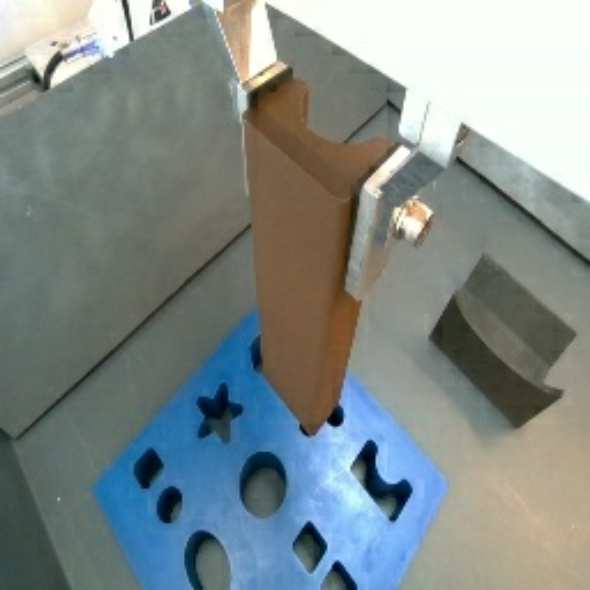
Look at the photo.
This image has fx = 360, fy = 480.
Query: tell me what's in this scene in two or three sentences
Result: a gripper with metal fingers is holding a long brown block with a curved notch above a blue board full of shaped holes. a dark grey block with a curved cutout sits on the grey surface to the right. grey panels stand around the work area, with some equipment visible in the top left.
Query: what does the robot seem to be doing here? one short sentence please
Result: it seems to be fitting a shaped block into a matching hole in a board.
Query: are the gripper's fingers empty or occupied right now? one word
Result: occupied
Query: How do pixel (369, 508) and pixel (485, 201) compare, which is closer to the camera? Reply in plain English.
Result: Pixel (369, 508) is nearer.
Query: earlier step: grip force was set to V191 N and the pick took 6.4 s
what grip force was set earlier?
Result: V191 N
